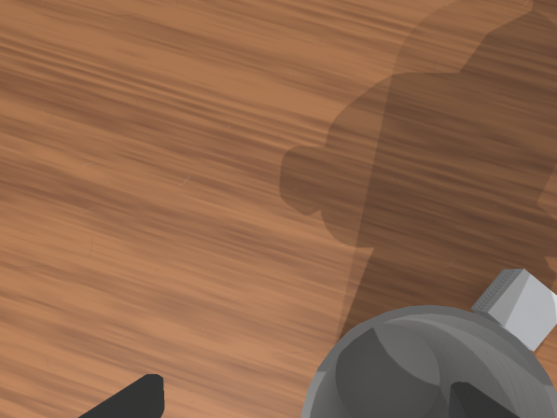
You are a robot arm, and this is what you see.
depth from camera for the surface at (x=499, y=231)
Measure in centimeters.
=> Estimated at 28.5 cm.
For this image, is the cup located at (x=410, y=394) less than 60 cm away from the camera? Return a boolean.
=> true
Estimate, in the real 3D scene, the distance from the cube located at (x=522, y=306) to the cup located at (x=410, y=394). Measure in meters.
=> I'd say 0.075 m.
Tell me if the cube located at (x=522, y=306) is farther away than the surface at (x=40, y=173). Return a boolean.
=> false
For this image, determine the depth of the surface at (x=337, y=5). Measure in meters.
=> The camera is 0.309 m from the surface at (x=337, y=5).
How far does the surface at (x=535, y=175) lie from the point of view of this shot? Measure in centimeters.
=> Maybe 28.8 cm.
